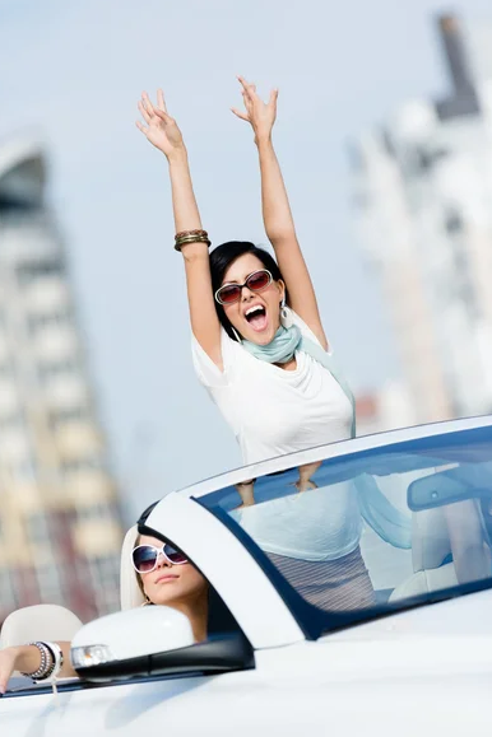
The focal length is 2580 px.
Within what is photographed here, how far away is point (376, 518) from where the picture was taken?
5.62 m

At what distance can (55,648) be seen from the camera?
5.81 metres

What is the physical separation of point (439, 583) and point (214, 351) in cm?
169

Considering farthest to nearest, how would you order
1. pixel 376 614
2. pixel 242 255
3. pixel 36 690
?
pixel 242 255 → pixel 36 690 → pixel 376 614

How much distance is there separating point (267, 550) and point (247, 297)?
170 cm

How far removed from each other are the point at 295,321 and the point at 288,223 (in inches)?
14.6

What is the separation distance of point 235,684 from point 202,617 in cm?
42

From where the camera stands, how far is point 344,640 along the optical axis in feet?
15.5

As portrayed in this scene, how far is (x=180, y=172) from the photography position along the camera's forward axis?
7047 millimetres

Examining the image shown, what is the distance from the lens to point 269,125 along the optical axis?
24.4 ft

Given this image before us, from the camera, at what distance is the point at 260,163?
7.34 metres

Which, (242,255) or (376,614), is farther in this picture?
(242,255)

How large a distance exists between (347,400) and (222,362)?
0.34 m

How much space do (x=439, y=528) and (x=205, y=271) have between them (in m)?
1.41

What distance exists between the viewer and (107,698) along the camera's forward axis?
5319mm

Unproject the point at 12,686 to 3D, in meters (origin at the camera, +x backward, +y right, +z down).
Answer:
(-6.21, -0.56, 0.77)

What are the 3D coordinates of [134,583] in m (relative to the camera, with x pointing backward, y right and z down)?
(-6.43, -0.28, 0.54)

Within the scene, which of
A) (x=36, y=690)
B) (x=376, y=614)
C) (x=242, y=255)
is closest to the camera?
(x=376, y=614)

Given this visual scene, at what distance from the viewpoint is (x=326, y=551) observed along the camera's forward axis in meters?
5.44

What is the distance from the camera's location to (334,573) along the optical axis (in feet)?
17.5

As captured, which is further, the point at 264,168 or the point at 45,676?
the point at 264,168

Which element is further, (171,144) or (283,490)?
(171,144)

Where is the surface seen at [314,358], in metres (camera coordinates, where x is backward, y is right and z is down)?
(-6.77, 0.18, -0.03)
